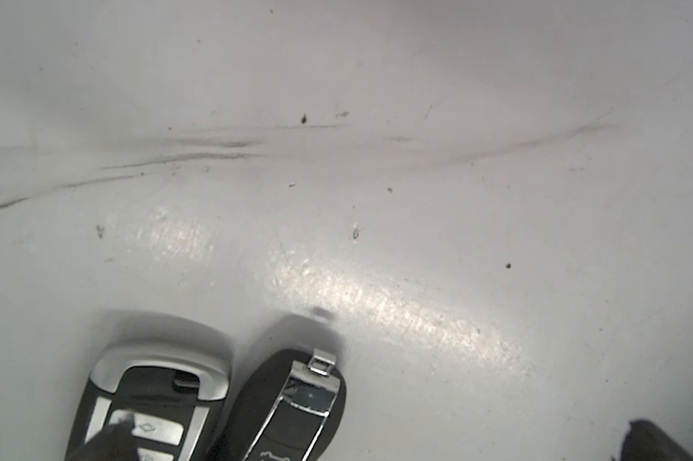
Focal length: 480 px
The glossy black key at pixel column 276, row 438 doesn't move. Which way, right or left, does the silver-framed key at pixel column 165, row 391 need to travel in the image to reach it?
right
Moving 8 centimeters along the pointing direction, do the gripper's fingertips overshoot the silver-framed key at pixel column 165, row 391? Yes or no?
Yes.
